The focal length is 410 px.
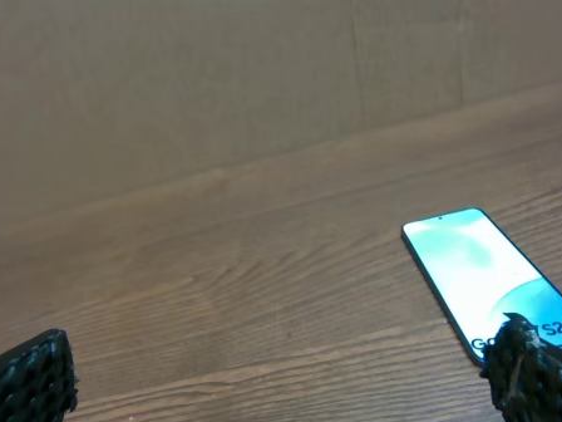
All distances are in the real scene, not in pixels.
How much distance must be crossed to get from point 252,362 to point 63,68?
44.2 centimetres

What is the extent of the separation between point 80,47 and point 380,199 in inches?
16.20

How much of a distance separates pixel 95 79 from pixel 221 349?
1.298 feet

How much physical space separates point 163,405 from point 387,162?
369mm

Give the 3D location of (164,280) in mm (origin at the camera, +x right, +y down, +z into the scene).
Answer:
(-118, 71, 411)

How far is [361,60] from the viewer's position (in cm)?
55.4

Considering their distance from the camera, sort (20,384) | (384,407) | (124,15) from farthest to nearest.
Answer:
1. (124,15)
2. (384,407)
3. (20,384)

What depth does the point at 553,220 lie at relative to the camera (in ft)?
1.162

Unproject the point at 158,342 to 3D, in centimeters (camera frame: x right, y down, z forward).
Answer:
(-10.3, 11.1, 34.2)

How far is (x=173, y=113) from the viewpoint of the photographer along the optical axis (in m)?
0.556

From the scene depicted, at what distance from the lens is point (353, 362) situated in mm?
282

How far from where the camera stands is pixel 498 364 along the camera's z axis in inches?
3.37

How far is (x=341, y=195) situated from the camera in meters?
0.473

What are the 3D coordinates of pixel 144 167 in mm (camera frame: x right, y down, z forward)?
(-199, -63, 589)

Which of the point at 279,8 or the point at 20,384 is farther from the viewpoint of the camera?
the point at 279,8

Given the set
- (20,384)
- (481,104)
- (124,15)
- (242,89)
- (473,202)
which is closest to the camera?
(20,384)

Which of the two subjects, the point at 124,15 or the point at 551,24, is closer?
the point at 124,15

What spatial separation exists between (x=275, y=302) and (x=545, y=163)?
32.0cm

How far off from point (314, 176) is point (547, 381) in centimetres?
46.3

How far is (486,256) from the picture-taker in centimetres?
32.2

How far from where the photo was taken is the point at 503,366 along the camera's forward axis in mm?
83

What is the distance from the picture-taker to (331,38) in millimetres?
534

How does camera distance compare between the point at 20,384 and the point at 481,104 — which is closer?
the point at 20,384
